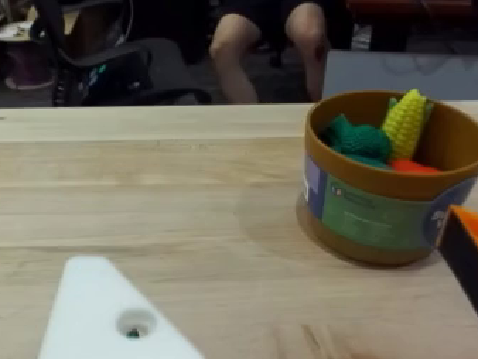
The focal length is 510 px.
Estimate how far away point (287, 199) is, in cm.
49.8
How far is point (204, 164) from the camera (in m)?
0.550
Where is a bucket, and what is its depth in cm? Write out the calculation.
Position in the image: (376, 214)
Opposite edges: (305, 162), (466, 194)
Apparent span = sqrt((466 - 305)^2 + (194 - 162)^2) = 164 px
True span: about 11.8 cm
Distance = focal length * true span / apparent span = 510 * 11.8 / 164 = 36.7 cm
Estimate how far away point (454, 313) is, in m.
0.380
